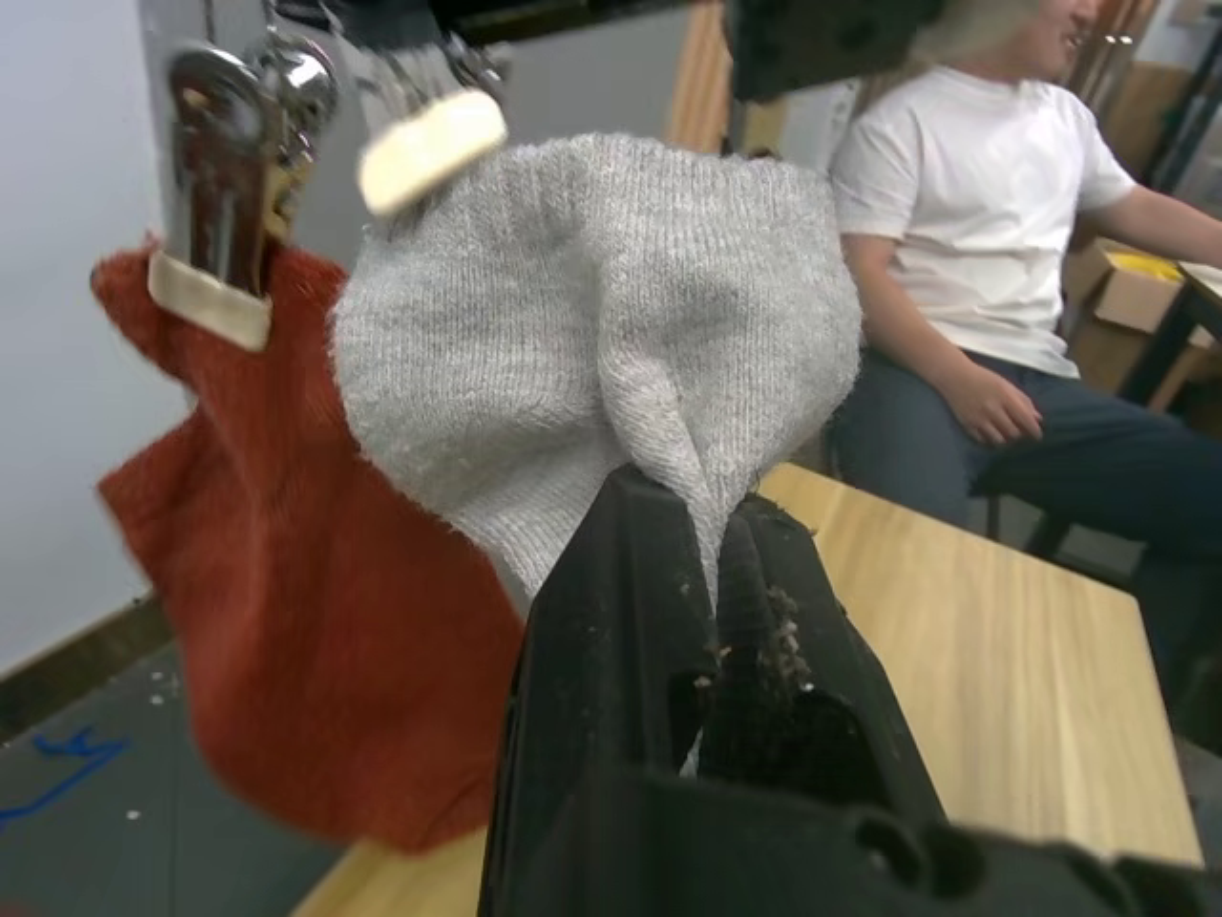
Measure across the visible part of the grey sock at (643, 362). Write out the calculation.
Real span ≈ 7.2 cm
Edges: (337, 372), (856, 356)
Apparent span = sqrt((856 - 337)^2 + (372 - 356)^2) = 519 px
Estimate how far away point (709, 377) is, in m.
0.09
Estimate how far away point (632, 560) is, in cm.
6.9
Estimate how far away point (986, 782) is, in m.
0.32
